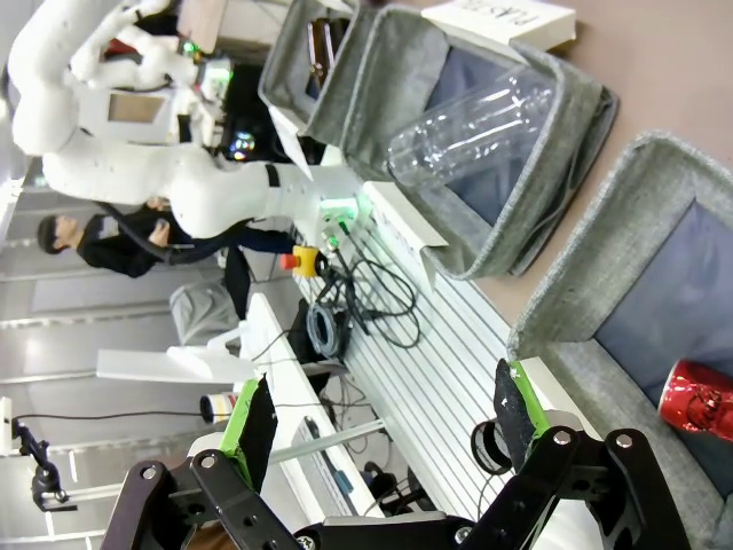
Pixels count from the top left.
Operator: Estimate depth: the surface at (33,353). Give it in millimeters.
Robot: That's 2483 millimeters.
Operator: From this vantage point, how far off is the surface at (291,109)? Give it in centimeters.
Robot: I'd estimate 72.6 centimeters.
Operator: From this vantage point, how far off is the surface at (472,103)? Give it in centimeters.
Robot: Close to 44.0 centimeters.
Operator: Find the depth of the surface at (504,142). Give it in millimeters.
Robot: Depth: 425 millimeters.
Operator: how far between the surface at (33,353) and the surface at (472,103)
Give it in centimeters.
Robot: approx 347.5 centimeters
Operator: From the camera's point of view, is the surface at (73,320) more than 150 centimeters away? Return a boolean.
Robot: true
